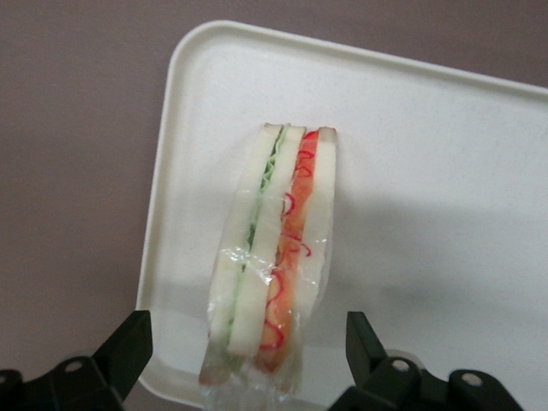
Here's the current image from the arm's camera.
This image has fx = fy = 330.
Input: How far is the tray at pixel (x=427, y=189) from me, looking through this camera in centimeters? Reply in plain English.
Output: From the viewpoint of this photo, the tray at pixel (x=427, y=189) is 21.3 cm away.
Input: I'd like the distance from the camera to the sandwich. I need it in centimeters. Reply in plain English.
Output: The camera sees the sandwich at a depth of 14.7 cm.
